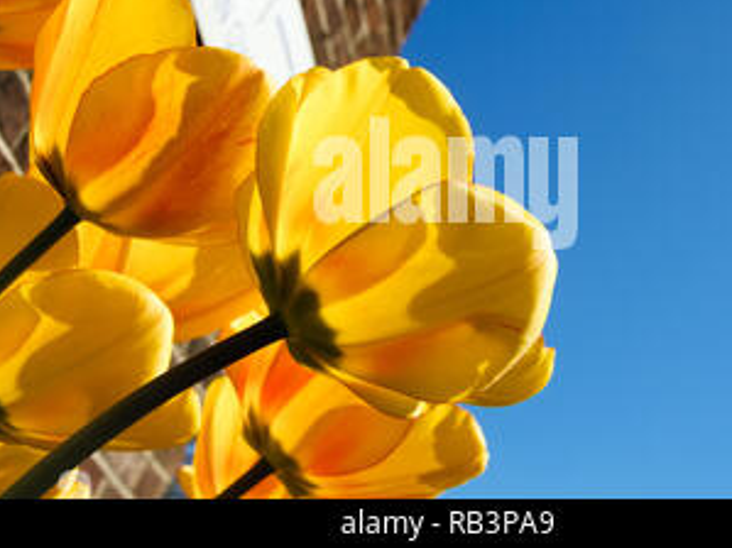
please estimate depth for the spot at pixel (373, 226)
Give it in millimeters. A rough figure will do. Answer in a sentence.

From the viewpoint of this photo, the spot at pixel (373, 226) is 243 mm away.

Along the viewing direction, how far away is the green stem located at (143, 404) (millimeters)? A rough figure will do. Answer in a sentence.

The camera sees the green stem located at (143, 404) at a depth of 249 mm.

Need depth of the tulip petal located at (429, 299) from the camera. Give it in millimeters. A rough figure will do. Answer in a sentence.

The scene depth at the tulip petal located at (429, 299) is 239 mm.

